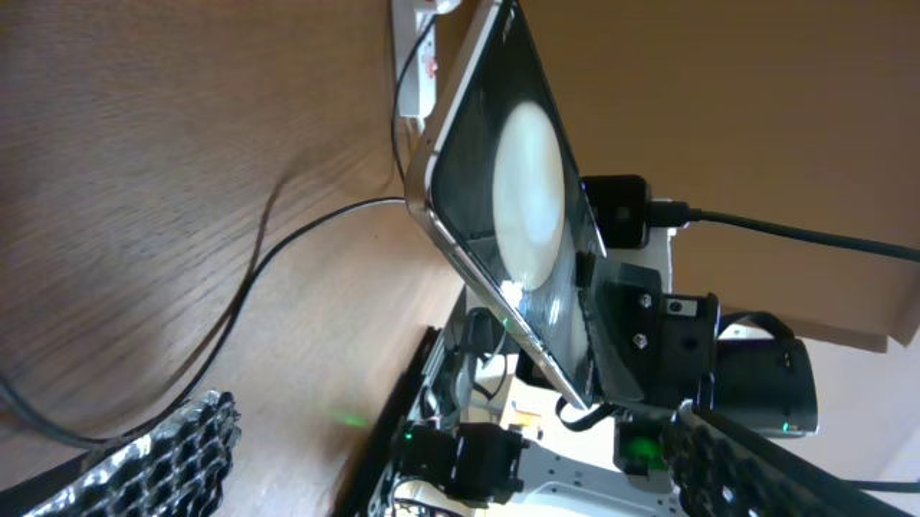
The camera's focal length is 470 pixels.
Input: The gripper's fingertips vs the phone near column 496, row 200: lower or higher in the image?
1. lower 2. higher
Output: 1
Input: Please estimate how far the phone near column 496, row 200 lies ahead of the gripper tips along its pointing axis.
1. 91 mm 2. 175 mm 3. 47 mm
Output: 3
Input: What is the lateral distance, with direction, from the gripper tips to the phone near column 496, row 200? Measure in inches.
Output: right 0.4 in
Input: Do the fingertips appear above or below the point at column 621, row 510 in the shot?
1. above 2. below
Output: 1
